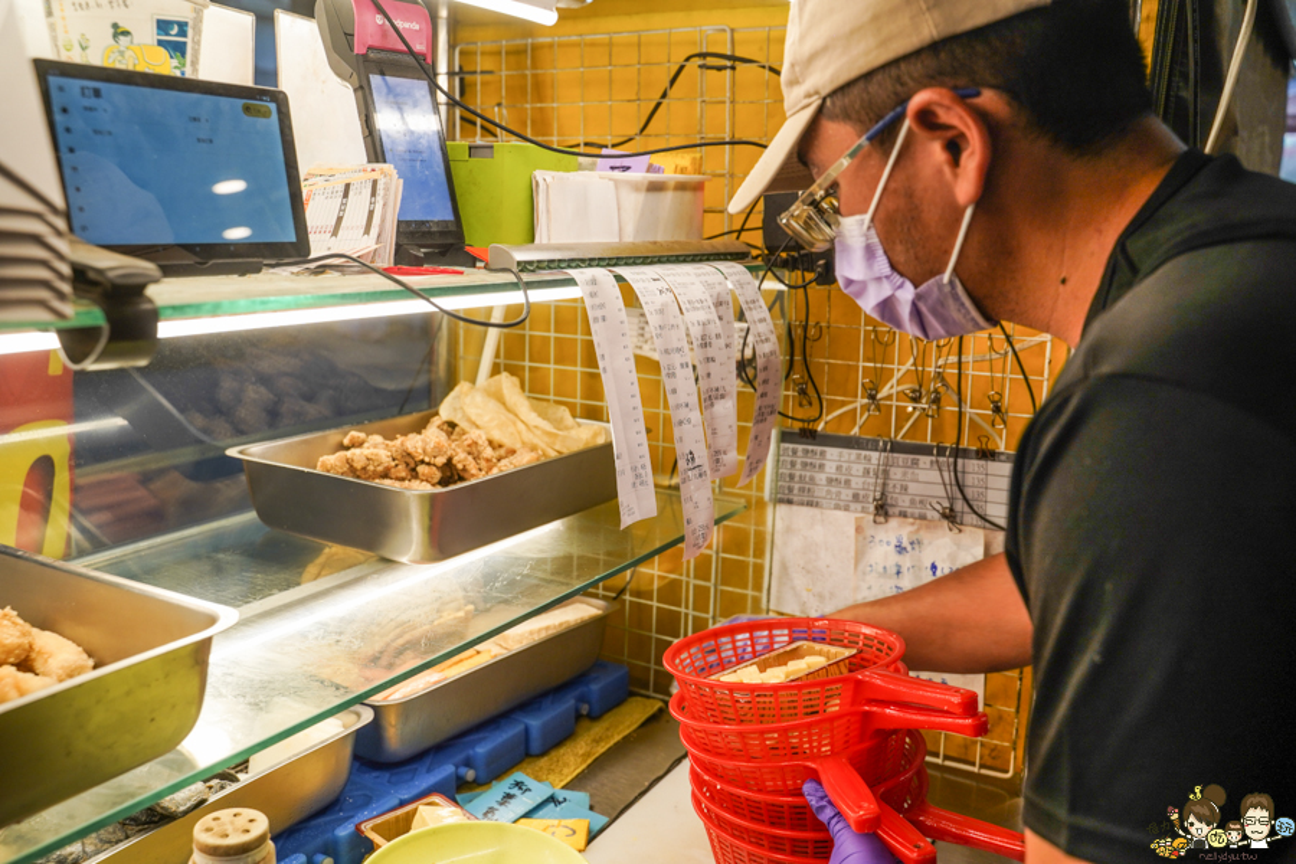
- the stainless steel tray at pixel (416, 509) vs the paper receipt at pixel (680, 405) bigger: the stainless steel tray
- length (the computer monitor at pixel (177, 167)): 21 centimeters
- real length of the red plastic basket at pixel (801, 696): 26 centimeters
